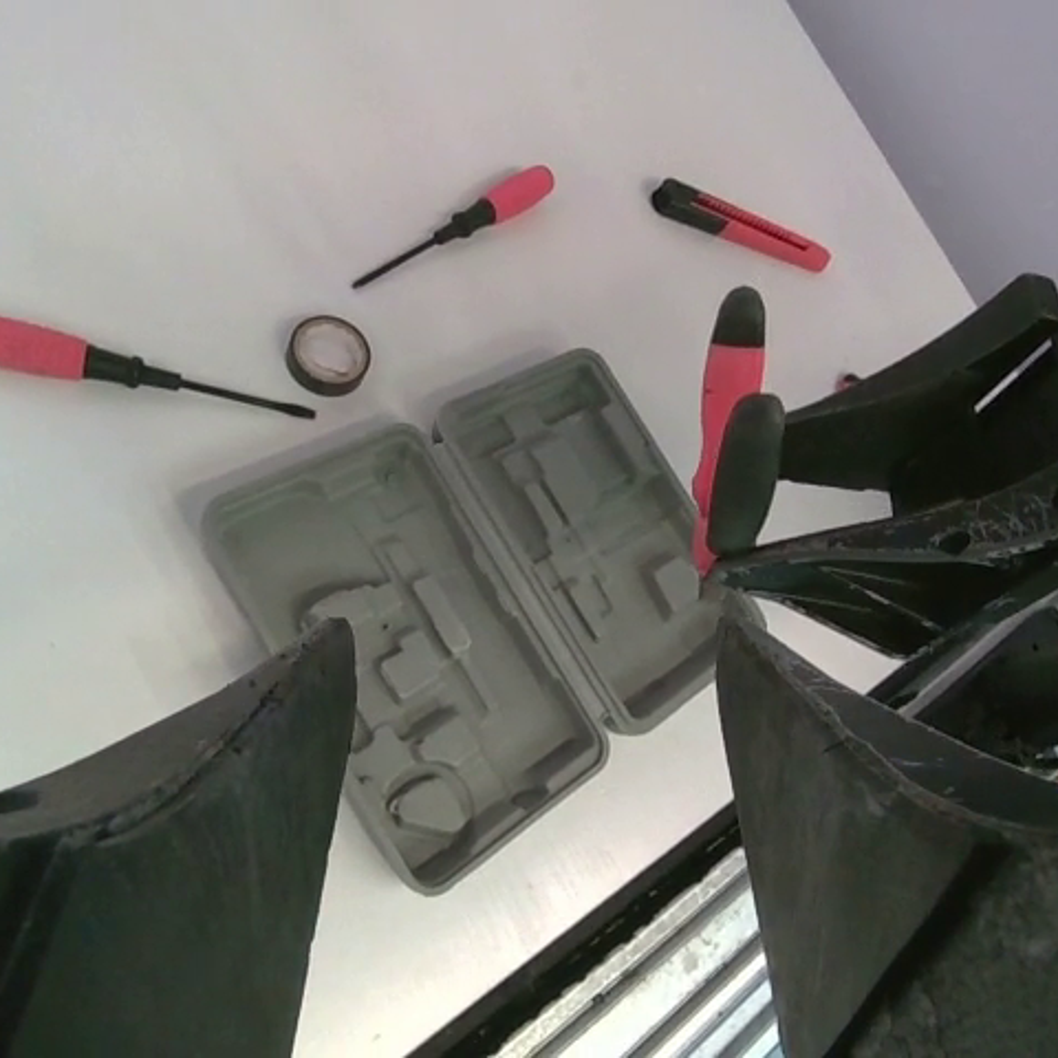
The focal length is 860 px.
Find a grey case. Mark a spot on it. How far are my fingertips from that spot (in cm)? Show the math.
Where the fingertips would meet: pixel (533, 638), depth ~ 14.9 cm
Grey case: pixel (503, 560), depth ~ 43.8 cm
Forward = object depth - fingertip depth = 43.8 - 14.9 = 28.9 cm
Right of the fingertips ~ -2.0 cm
Down from the fingertips ~ -0.3 cm
Straight-line distance = sqrt(forward**2 + right**2 + down**2) = sqrt(28.9**2 + (-2.0)**2 + (-0.3)**2) = 29.0 cm
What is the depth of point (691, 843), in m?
0.460
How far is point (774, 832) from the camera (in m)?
0.112
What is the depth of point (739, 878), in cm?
46.4
